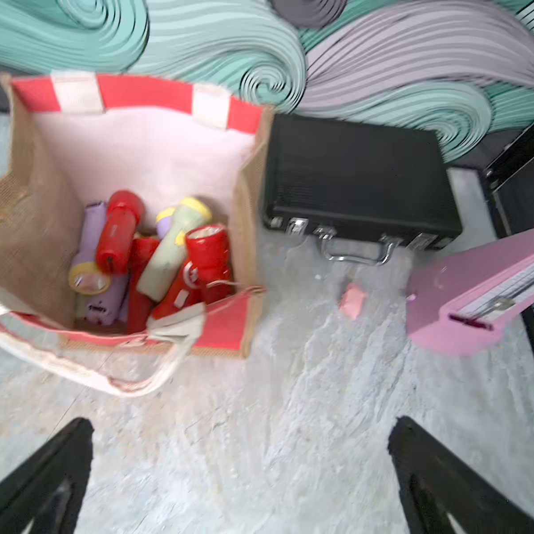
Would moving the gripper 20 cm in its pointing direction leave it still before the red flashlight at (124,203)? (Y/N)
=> Y
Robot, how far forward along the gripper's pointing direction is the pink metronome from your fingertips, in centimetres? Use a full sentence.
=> The approach-axis offset between the TCP and the pink metronome is 24.1 cm.
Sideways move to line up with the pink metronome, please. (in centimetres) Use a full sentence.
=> Laterally, the pink metronome lies away from the gripper tips by 27.4 cm right.
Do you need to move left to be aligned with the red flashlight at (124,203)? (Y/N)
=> Y
